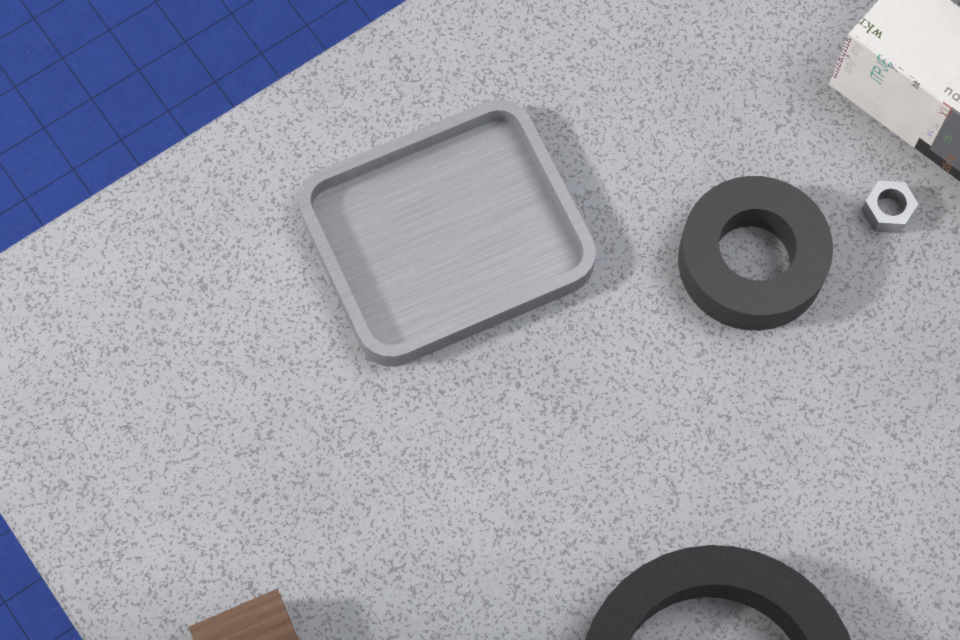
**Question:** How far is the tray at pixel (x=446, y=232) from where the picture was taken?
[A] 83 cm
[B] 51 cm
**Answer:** [A]

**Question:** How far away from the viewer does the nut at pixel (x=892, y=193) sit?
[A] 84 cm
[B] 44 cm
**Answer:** [A]

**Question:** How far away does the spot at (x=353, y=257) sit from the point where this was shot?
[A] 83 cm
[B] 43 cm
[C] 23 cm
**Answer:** [A]

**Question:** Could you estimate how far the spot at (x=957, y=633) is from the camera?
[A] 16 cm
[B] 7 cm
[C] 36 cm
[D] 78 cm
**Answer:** [D]

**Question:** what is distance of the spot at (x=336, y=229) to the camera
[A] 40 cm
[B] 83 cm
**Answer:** [B]

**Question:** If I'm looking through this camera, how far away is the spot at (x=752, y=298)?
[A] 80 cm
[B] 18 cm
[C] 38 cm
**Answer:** [A]

